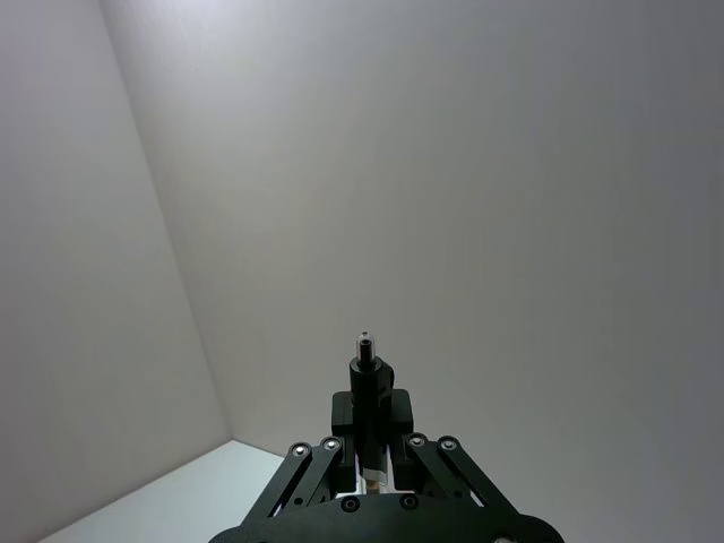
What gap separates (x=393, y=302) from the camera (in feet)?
1.712

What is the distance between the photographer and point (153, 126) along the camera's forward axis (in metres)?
0.877

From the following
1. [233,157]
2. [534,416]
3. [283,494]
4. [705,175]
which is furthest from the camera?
[233,157]

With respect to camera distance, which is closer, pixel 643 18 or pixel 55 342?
pixel 643 18

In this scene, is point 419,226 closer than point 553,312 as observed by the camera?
No

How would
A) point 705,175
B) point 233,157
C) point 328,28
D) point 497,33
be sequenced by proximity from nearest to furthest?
point 705,175
point 497,33
point 328,28
point 233,157

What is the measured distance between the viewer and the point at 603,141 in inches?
12.63

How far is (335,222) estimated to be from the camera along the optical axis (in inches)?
22.07

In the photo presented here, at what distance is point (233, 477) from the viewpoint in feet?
2.583

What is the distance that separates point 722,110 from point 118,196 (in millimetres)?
891

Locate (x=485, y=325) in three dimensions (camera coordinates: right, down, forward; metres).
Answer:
(0.124, 0.052, 0.435)

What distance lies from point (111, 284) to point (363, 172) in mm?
590

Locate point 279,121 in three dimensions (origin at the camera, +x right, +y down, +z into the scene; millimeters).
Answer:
(-104, -200, 589)

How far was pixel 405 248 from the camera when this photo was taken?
48.7 cm

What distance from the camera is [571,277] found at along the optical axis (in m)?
0.362

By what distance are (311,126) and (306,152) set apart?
0.035m

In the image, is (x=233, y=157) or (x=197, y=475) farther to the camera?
(x=197, y=475)

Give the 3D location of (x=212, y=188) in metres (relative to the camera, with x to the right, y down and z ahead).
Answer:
(-0.251, -0.143, 0.761)

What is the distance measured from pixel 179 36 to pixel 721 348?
80.2 centimetres

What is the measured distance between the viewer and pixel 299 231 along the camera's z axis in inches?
24.38

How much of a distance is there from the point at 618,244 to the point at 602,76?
122mm

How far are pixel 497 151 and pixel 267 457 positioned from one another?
707mm

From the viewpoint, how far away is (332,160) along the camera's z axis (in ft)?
1.762
